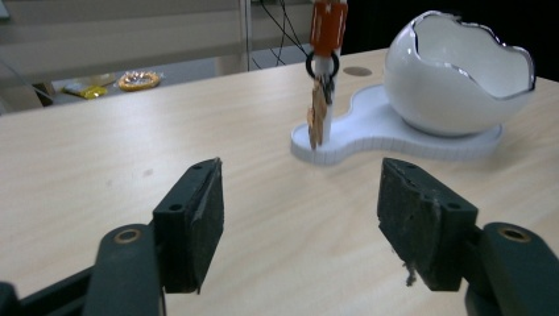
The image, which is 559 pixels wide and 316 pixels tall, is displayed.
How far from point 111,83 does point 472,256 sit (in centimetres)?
247.4

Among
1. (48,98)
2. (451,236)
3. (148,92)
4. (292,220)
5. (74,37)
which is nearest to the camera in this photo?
(451,236)

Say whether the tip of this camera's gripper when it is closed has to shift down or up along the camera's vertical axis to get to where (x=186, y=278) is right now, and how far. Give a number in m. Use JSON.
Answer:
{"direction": "down", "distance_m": 0.023}

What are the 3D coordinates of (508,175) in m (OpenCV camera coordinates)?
(0.214, 0.016, 0.265)

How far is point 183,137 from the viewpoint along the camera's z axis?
31.1 cm

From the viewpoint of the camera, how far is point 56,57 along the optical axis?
1261 millimetres

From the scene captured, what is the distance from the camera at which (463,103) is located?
0.797 feet

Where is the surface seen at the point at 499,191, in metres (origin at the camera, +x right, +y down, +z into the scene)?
(0.191, 0.029, 0.247)

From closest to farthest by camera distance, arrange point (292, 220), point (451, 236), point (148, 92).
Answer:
point (451, 236) → point (292, 220) → point (148, 92)

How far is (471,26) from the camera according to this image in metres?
0.30

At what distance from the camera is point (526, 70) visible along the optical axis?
0.895 feet

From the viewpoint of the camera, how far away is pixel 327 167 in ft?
0.89

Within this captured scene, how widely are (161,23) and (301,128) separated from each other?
1399mm

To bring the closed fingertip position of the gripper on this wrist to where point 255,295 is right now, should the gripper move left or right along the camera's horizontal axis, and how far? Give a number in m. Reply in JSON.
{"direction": "left", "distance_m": 0.024}

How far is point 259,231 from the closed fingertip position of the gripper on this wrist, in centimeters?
10.8

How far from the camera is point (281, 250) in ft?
0.64

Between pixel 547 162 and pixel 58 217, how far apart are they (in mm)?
441

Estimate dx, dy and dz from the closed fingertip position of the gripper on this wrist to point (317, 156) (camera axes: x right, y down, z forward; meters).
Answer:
(0.026, -0.010, 0.158)

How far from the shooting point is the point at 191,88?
42.5 cm

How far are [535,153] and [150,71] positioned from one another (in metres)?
2.40

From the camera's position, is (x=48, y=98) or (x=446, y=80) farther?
(x=48, y=98)

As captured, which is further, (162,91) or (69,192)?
(162,91)

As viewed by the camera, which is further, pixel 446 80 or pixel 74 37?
pixel 74 37

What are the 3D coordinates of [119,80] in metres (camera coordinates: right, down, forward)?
(-1.164, -0.562, 2.066)

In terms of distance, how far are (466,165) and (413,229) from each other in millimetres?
244

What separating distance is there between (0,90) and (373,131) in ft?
5.30

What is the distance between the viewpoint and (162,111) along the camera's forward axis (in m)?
0.36
